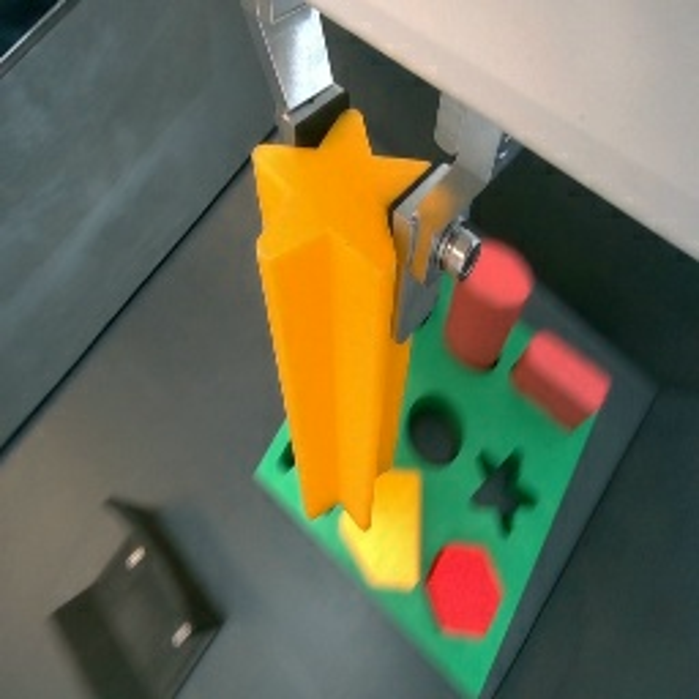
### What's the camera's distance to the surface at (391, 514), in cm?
It's 32.2 cm away.

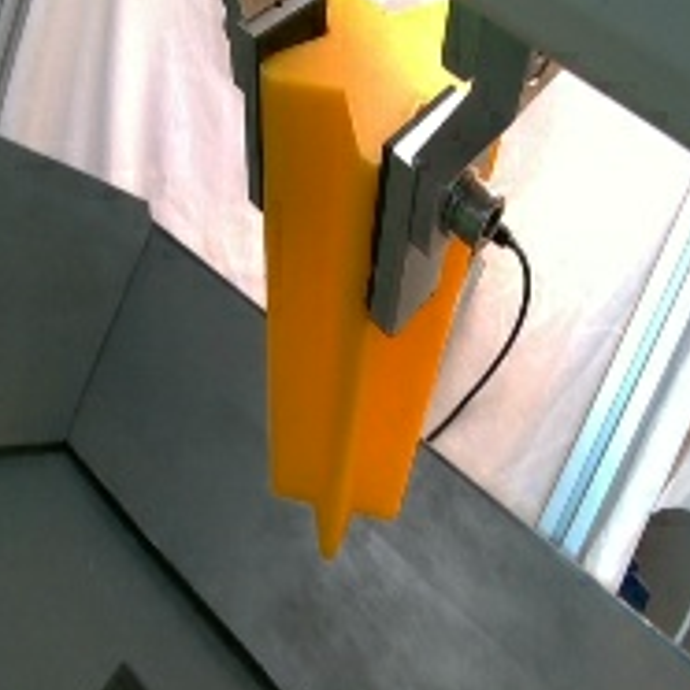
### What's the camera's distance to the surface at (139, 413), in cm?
It's 51.1 cm away.

